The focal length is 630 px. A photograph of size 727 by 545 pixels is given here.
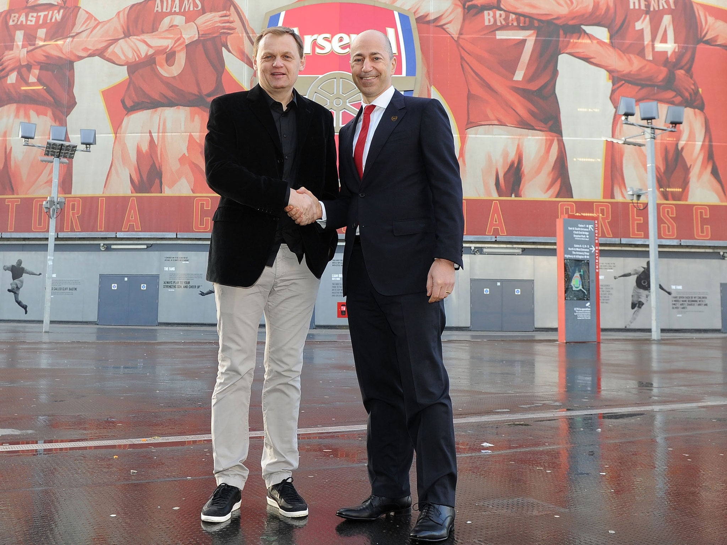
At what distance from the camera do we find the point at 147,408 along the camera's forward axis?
197 inches

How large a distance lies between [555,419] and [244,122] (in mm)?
3317

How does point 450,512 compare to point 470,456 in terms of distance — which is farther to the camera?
point 470,456

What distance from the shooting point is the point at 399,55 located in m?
23.2

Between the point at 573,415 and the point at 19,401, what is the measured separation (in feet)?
14.8

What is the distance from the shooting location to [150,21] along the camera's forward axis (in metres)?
24.3

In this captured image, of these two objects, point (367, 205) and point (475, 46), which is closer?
point (367, 205)

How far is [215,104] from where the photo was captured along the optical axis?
2598 millimetres

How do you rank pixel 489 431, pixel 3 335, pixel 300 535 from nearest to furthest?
pixel 300 535 < pixel 489 431 < pixel 3 335

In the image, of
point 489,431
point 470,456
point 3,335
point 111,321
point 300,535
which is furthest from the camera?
point 111,321

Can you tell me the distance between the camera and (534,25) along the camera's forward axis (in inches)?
948

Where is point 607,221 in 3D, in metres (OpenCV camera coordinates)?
(9.17, -1.90, 23.53)

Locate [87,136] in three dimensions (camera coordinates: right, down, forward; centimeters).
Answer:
(-792, -389, 1792)

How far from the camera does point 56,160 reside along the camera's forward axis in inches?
680

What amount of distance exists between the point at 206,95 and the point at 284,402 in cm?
2306

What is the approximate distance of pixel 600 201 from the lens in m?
23.6

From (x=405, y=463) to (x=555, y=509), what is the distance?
617mm

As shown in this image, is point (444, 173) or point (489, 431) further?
point (489, 431)

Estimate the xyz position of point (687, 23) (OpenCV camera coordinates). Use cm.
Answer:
(1290, -991, 2494)

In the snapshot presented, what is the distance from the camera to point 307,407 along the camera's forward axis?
5.16 m

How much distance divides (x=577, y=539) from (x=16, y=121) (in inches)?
1086

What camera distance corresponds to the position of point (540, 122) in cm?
2356

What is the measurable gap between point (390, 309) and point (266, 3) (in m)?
24.7
